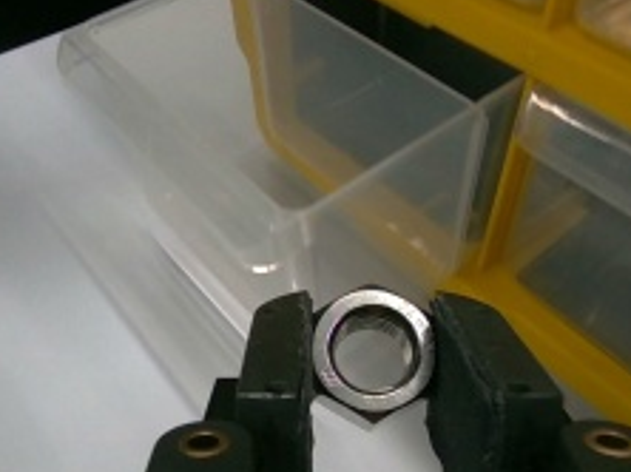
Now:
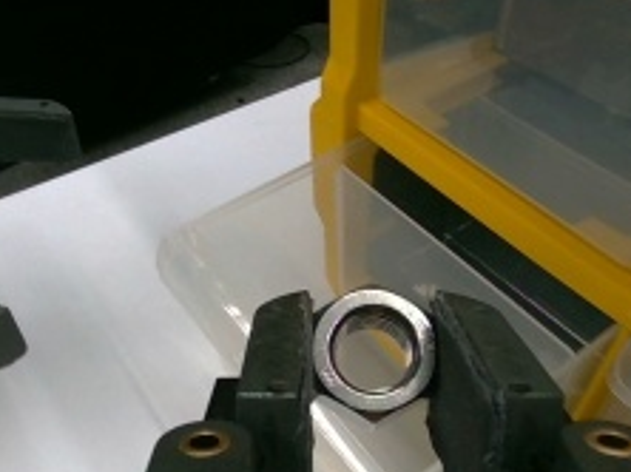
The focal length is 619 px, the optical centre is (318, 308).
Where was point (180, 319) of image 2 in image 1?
[114, 181]
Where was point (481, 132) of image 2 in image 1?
out of view
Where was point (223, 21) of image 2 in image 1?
out of view
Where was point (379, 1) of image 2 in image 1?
out of view
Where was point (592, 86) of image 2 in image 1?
out of view
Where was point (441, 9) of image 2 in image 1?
out of view
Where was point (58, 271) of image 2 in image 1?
out of view
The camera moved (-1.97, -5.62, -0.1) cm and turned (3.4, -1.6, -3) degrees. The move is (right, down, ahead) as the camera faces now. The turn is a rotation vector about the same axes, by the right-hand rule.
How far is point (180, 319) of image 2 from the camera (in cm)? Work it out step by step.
Match in image 1: (114, 181)
Lens distortion: small
Corrected for the turn = (114, 181) rotated by (-3.4, 1.6, 3) degrees = (141, 210)
Disparity in y = 210 - 319 = -109 px
Pixels from centre = 210 - 308 = -98 px
Depth = (focal length * move down - pixels from centre * move ahead) / disparity = (619 * (-5.62) - (-98) * (-0.1)) / (-109) = (-3478.78 - 9.8) / (-109) = -3488.58 / (-109) = 32.0 cm
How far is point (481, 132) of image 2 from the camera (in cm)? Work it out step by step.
Match in image 1: out of view, so can't triangulate
Depth by eye ~ 18.9 cm
